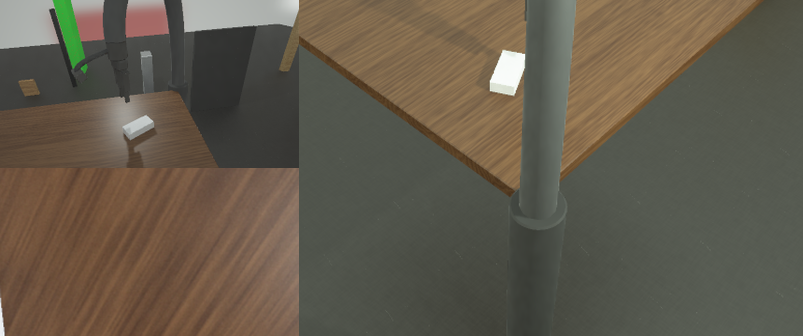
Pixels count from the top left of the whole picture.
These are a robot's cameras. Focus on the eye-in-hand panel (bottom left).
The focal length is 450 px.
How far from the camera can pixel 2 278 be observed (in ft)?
0.70

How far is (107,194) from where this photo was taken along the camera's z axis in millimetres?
204

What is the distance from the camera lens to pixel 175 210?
211 millimetres

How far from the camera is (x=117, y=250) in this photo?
21.5 centimetres

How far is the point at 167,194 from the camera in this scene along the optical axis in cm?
20.8
